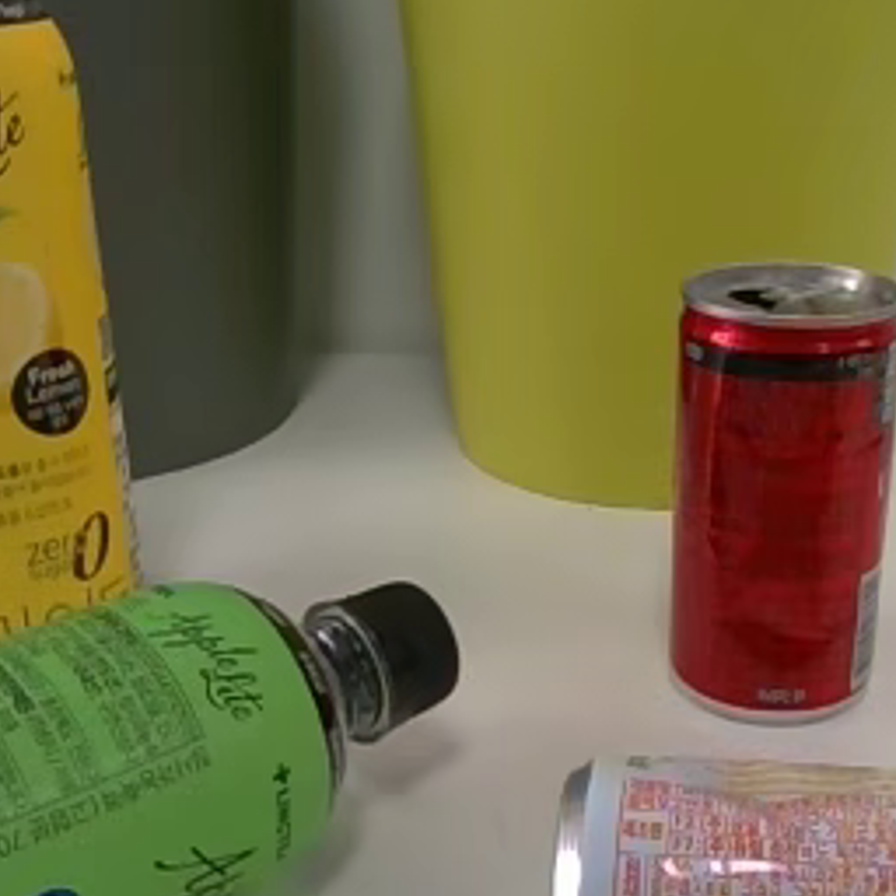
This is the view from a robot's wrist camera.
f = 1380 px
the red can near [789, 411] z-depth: 30.6 centimeters
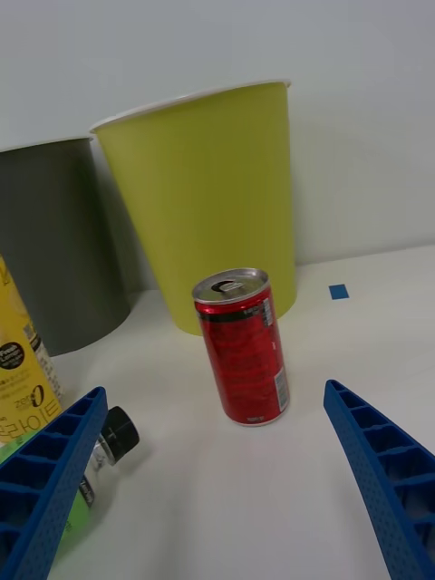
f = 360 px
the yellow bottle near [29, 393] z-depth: 28.2 centimeters
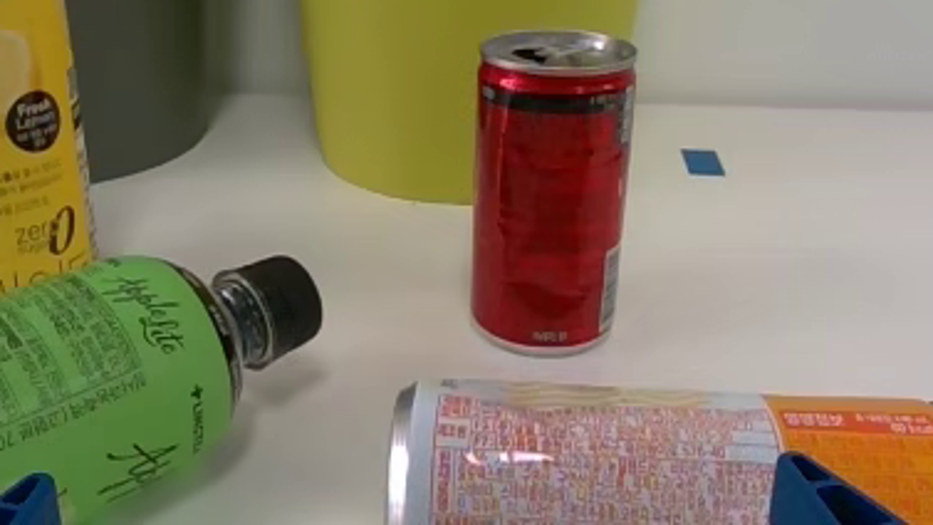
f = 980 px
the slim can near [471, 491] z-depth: 21.3 centimeters
